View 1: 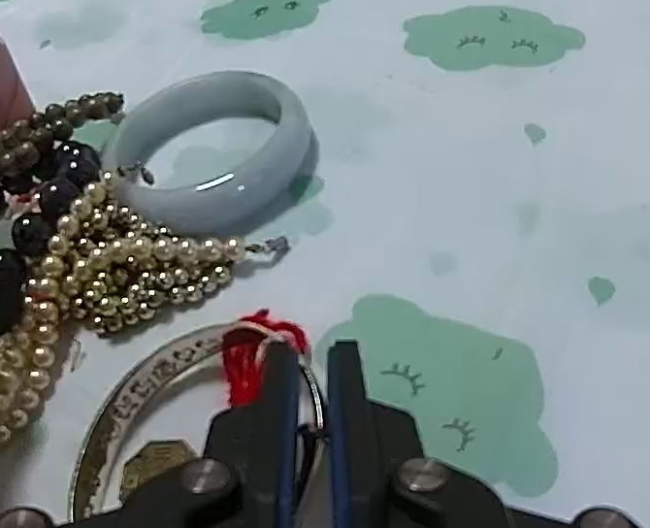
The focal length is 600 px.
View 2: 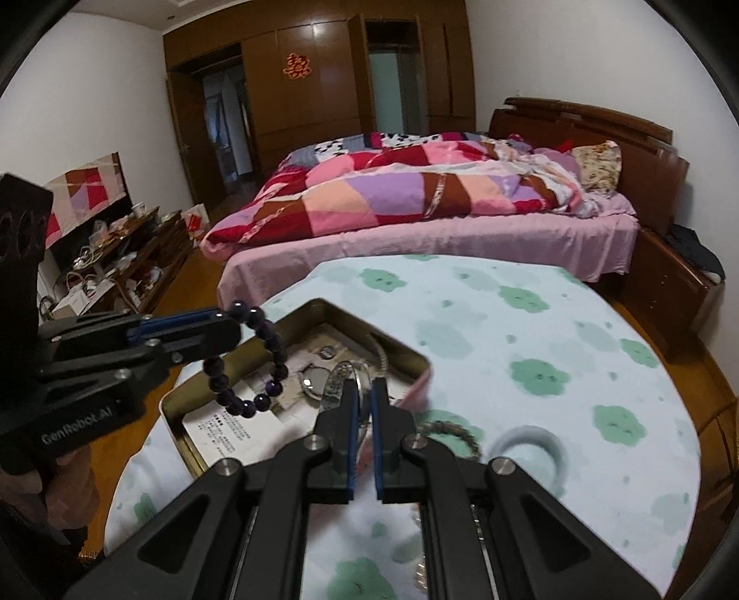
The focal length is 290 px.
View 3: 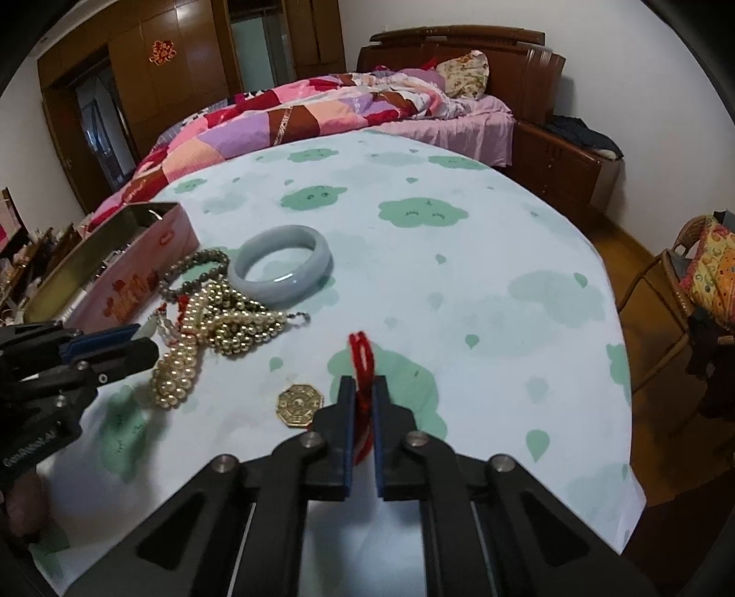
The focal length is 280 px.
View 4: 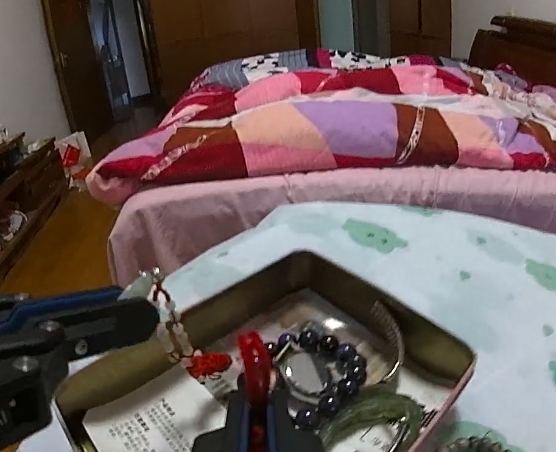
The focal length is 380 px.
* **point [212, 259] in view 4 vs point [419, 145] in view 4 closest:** point [212, 259] in view 4
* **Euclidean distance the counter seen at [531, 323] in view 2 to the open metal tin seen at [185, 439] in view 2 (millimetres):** 388
